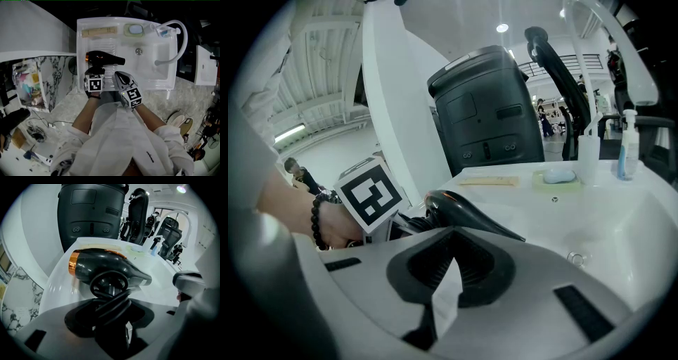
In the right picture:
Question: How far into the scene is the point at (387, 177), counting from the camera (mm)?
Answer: 114 millimetres

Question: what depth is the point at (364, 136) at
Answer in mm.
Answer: 2834 millimetres

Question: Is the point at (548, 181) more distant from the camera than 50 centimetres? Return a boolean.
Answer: false

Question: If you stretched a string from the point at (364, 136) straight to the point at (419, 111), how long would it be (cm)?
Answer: 389.4 centimetres

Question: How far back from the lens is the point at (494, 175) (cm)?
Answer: 35.6 centimetres

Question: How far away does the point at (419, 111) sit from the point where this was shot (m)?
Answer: 0.476 metres

